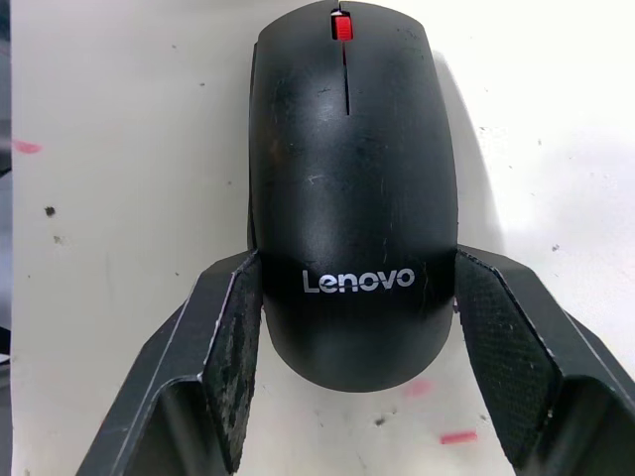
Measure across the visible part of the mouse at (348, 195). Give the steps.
Actual span ≈ 5.4 cm
Edge pixels: (250, 195), (456, 195)
Span in pixels = 456 − 250 = 206 px
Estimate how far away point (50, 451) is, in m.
0.123
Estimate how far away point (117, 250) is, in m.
0.132
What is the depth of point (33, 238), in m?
0.134
